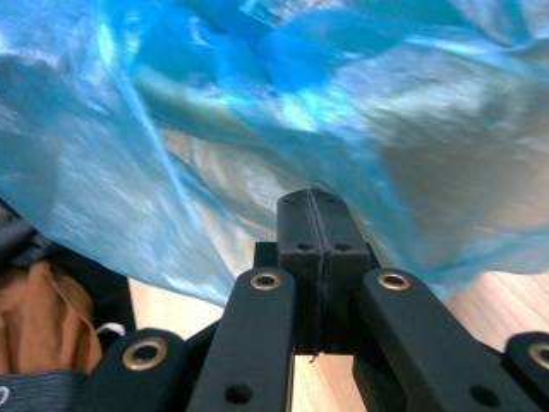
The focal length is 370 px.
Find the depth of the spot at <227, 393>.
Depth: 47 mm.
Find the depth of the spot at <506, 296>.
Depth: 241 mm.
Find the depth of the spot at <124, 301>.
Depth: 331 mm.
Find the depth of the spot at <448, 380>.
Depth: 49 mm.
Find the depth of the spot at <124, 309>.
Depth: 327 mm.
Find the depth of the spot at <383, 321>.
Depth: 63 mm.
